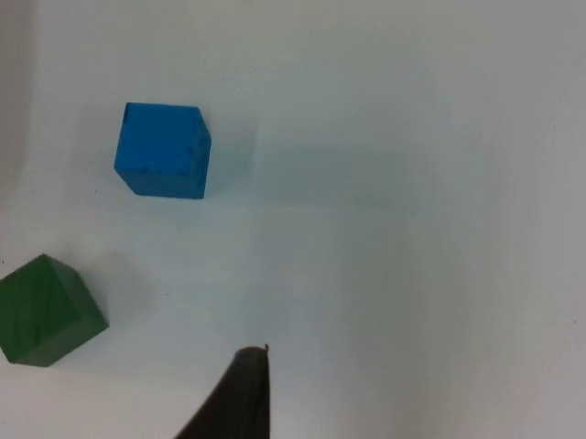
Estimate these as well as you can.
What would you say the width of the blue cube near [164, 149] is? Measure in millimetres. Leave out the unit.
65
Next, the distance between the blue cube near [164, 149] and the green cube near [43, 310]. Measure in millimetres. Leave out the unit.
126
